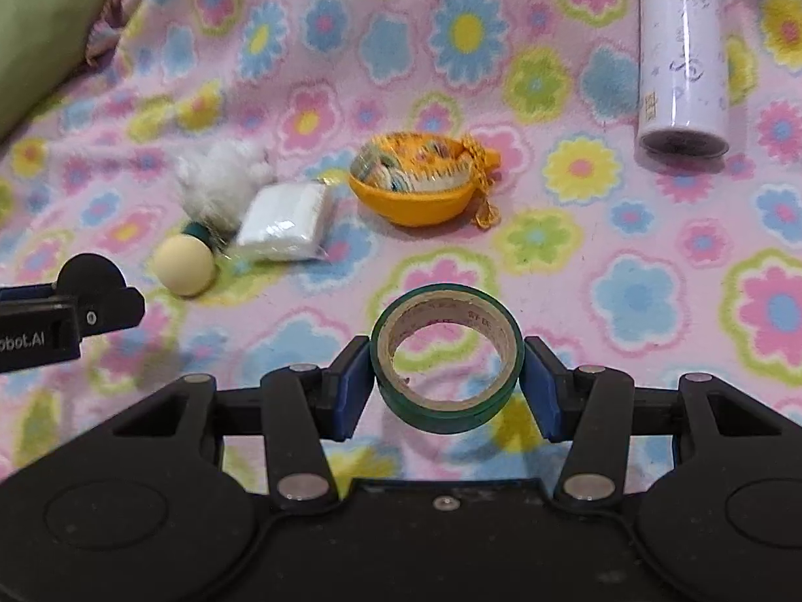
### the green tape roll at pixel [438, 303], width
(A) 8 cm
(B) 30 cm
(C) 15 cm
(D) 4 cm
(D)

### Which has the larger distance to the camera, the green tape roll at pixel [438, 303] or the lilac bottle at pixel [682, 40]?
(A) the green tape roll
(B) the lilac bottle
(B)

